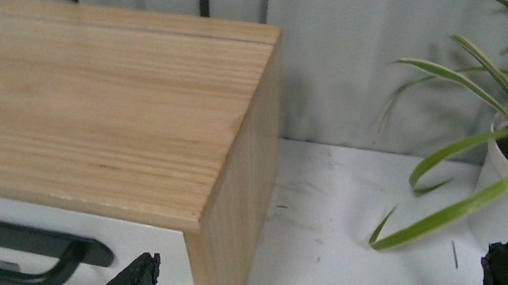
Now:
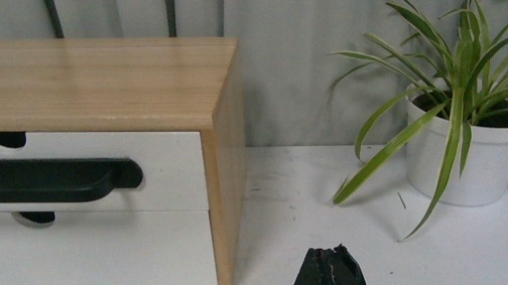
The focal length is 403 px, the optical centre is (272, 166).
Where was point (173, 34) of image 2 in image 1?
[205, 5]
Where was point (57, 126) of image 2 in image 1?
[0, 194]
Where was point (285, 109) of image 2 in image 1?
[334, 108]
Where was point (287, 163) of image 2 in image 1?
[326, 173]
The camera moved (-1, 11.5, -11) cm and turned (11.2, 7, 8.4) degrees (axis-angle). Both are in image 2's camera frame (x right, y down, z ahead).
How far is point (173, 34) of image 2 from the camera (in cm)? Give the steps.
Match in image 1: (205, 5)
Lens distortion: small
Corrected for the turn = (205, 5) rotated by (-11.2, -7, -8.4) degrees = (141, 102)
Parallax in y = 102 - 34 = 68 px
Pixels from centre = 102 - 166 = -64 px
Depth = (focal length * move down - pixels from centre * move ahead) / parallax = (403 * 11.5 - (-64) * (-11)) / 68 = (4634.5 - 704) / 68 = 3930.5 / 68 = 57.8 cm
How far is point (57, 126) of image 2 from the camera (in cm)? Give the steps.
Match in image 1: (0, 194)
Lens distortion: small
Corrected for the turn = (0, 194) rotated by (-11.2, -7, -8.4) degrees = (-79, 332)
Parallax in y = 332 - 126 = 206 px
Pixels from centre = 332 - 166 = 166 px
Depth = (focal length * move down - pixels from centre * move ahead) / parallax = (403 * 11.5 - 166 * (-11)) / 206 = (4634.5 - (-1826)) / 206 = 6460.5 / 206 = 31.4 cm
